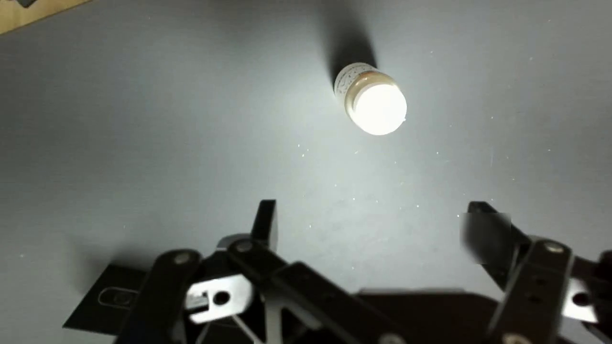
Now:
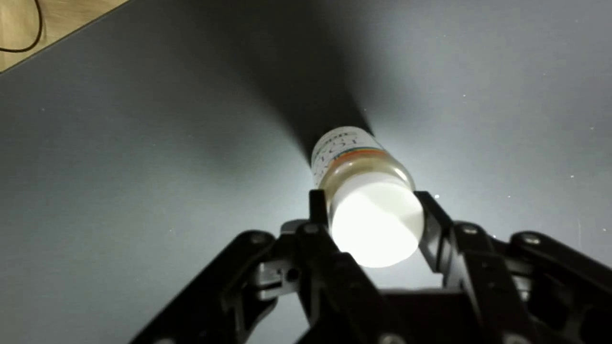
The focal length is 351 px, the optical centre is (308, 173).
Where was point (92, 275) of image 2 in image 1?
[161, 143]
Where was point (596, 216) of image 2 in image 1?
[503, 147]
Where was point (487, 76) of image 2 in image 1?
[447, 39]
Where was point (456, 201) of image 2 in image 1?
[415, 123]
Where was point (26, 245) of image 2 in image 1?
[118, 114]
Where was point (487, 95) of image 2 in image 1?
[445, 52]
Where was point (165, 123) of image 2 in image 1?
[230, 39]
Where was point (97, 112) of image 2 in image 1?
[185, 25]
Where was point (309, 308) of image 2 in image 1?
on the gripper
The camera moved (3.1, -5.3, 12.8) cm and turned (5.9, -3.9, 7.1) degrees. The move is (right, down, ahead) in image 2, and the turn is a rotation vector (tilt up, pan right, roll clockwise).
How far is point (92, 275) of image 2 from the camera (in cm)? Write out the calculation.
In image 1: (161, 143)
Lens distortion: small
Without the rotation = (161, 143) rotated by (-5.9, 3.9, -7.1) degrees = (188, 196)
Parallax in x = 188 - 92 = 96 px
Pixels from centre = 188 - 308 = -120 px
Depth = (focal length · move right - pixels from centre · move ahead) / parallax = (351 · 3.1 - (-120) · 12.8) / 96 = (1088.1 - (-1536)) / 96 = 2624.1 / 96 = 27.3 cm
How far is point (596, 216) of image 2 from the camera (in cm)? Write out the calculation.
In image 1: (503, 147)
Lens distortion: small
Without the rotation = (503, 147) rotated by (-5.9, 3.9, -7.1) degrees = (531, 157)
Parallax in x = 531 - 596 = -65 px
Pixels from centre = 531 - 308 = 223 px
Depth = (focal length · move right - pixels from centre · move ahead) / parallax = (351 · 3.1 - 223 · 12.8) / (-65) = (1088.1 - 2854.4) / (-65) = -1766.3 / (-65) = 27.2 cm
